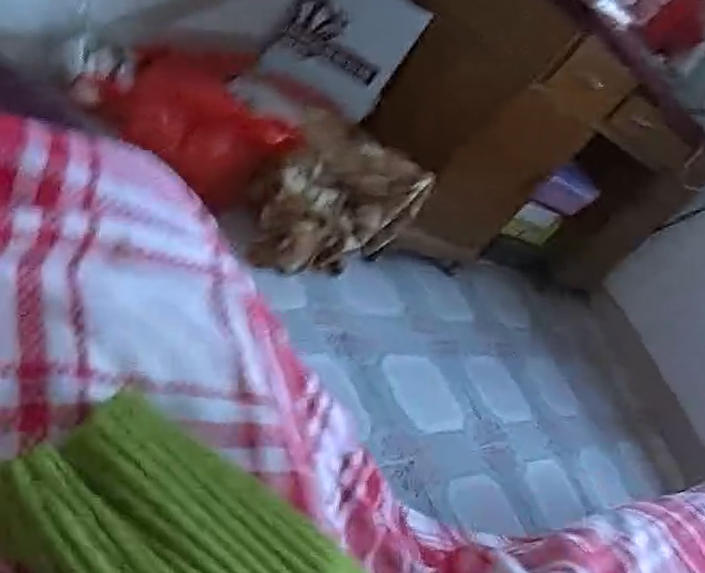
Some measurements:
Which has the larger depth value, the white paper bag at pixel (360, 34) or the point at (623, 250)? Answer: point at (623, 250)
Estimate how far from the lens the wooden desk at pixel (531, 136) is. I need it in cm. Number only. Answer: 135.1
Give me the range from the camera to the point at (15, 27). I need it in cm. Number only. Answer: 115.9
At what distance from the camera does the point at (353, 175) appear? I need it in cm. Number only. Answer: 126.6
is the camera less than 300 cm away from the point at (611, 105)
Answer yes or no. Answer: yes
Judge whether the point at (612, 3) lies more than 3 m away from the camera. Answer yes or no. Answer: no
